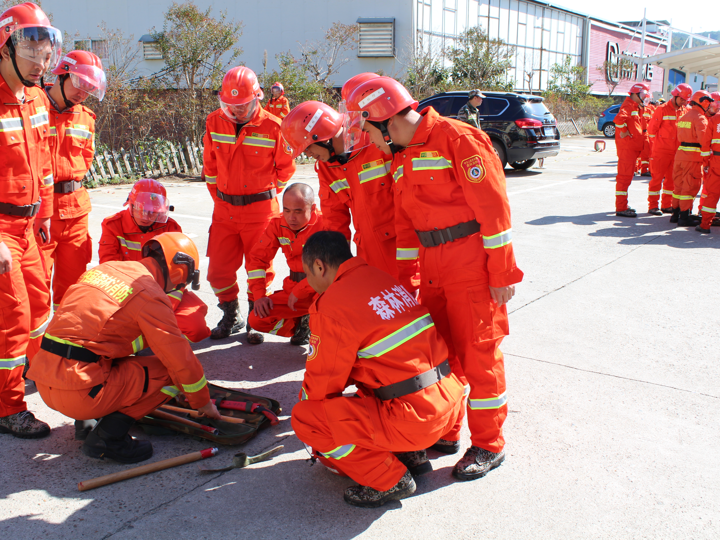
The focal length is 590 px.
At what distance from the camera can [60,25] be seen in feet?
87.7

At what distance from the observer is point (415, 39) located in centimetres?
2582

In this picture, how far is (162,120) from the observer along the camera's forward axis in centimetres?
1530

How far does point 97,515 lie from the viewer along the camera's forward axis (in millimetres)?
2700

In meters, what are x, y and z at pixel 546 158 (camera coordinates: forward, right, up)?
(17.53, 5.47, 3.29)

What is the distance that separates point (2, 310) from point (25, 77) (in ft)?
4.36

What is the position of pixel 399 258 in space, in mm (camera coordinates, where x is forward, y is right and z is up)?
(3640, 244, 71)

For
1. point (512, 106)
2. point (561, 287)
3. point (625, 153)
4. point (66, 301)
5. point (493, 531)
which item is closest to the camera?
point (493, 531)

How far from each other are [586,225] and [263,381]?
263 inches

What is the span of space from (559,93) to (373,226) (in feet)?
105

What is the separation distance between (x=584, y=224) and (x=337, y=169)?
255 inches

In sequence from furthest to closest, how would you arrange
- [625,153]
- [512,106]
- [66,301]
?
1. [512,106]
2. [625,153]
3. [66,301]

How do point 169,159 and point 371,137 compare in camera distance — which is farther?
point 169,159

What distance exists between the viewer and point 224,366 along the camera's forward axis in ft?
14.4

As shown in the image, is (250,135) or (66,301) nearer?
(66,301)

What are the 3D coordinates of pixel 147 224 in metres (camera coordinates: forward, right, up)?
(4.50, -1.62, 0.35)

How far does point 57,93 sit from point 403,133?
2.72m

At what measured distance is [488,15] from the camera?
30.2 metres

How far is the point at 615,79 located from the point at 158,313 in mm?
44003

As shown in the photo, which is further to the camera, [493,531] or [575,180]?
[575,180]

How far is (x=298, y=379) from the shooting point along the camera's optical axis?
4215 mm

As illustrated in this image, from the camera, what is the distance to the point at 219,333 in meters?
4.95

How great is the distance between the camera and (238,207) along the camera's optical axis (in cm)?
487
